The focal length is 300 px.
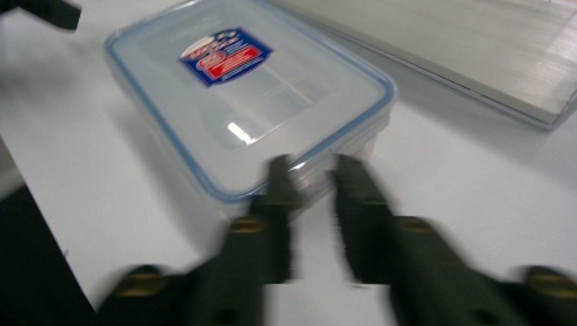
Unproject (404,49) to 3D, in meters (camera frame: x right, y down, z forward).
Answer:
(0.109, -0.106, 0.272)

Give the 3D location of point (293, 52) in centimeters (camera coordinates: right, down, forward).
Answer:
(0.4, -7.3, 19.3)

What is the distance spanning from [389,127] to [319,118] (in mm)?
97

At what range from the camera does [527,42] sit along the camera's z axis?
0.841ft

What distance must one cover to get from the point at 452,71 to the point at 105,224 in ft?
0.981

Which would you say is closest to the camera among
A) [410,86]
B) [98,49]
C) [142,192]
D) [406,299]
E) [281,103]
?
[406,299]

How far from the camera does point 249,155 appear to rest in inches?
6.04

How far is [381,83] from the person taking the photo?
0.171 meters

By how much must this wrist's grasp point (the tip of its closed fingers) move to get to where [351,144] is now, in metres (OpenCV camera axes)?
(0.027, -0.019, 0.052)

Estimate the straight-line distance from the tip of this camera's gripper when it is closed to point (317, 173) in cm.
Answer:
5.3

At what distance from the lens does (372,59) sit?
28.6 centimetres

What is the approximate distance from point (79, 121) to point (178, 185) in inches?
5.26

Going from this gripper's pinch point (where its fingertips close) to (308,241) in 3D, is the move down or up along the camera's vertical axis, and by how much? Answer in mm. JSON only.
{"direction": "down", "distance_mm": 41}

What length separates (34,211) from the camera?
22.8 cm

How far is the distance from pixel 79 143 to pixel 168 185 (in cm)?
10.3

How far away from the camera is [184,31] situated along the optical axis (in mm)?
216

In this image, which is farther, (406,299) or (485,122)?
(485,122)

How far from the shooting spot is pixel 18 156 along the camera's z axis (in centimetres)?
25.4

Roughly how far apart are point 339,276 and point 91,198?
191 millimetres

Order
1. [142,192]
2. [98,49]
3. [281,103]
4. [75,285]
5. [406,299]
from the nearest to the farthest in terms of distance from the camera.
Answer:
[406,299]
[281,103]
[75,285]
[142,192]
[98,49]

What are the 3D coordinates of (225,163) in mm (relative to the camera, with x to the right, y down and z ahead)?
(-32, 0, 152)

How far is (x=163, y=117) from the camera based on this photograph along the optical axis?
17.3 centimetres

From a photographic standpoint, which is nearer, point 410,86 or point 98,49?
point 410,86

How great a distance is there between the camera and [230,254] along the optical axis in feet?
0.211

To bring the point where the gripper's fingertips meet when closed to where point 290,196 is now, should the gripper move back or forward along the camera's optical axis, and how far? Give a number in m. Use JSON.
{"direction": "back", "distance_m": 0.028}

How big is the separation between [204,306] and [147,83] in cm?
17.6

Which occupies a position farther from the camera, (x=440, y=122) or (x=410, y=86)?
(x=410, y=86)
